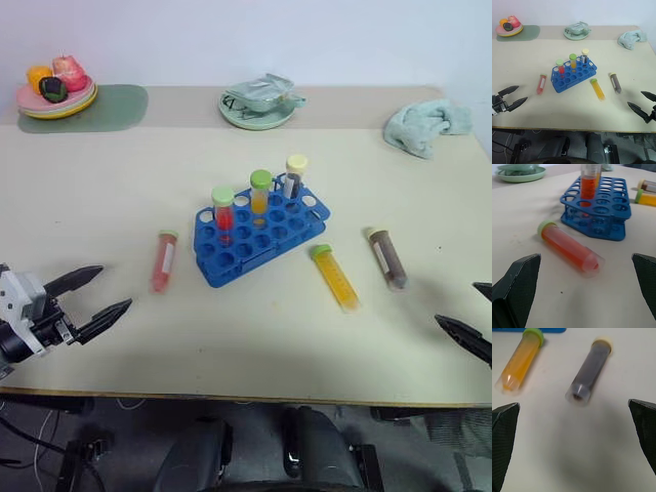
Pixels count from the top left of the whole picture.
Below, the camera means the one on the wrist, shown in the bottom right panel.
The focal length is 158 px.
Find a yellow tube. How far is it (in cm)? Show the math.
Position in the image: (519, 359)
Endpoints: (512, 355), (530, 364)
Apparent size = sqrt((530 - 512)^2 + (364 - 355)^2) = 20 px
Real size ≈ 3.0 cm
Depth = focal length * real size / apparent size = 158 * 3.0 / 20 = 23.7 cm
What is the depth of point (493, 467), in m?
0.063
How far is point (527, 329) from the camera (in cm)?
24.9
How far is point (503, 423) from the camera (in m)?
0.075
